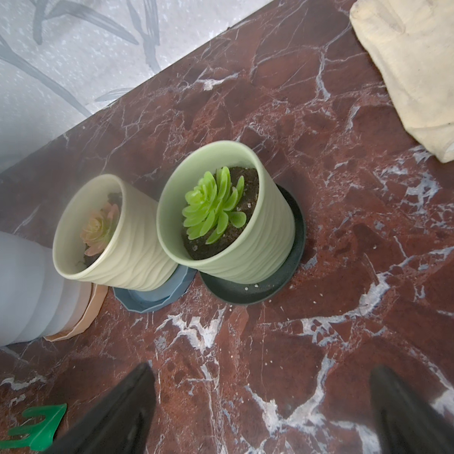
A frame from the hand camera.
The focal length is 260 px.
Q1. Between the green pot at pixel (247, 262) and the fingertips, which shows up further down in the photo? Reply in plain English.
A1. The fingertips are further down in the photo.

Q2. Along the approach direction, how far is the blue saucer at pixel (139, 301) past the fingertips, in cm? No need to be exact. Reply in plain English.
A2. Estimated 18cm.

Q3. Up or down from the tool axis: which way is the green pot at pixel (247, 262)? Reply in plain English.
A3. Move down.

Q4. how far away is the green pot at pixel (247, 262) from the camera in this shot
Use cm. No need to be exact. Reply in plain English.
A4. Close to 21cm.

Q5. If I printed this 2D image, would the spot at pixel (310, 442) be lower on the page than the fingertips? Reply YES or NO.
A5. YES.

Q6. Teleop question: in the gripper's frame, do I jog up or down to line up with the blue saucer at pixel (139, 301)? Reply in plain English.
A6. Move the gripper down.

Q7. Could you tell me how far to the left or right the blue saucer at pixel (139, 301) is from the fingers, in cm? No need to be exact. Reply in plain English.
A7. Just about 15cm left.

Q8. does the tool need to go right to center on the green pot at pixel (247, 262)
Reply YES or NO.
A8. NO

